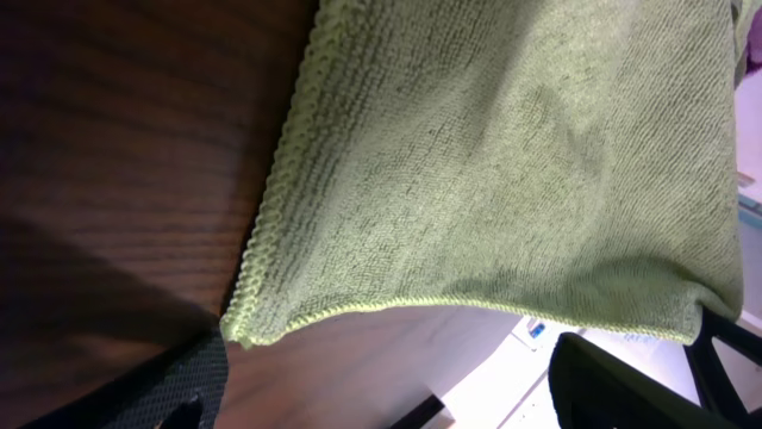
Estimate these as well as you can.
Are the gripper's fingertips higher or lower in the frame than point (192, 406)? higher
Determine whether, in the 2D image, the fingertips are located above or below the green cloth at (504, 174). below
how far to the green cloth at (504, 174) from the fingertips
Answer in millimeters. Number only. 83
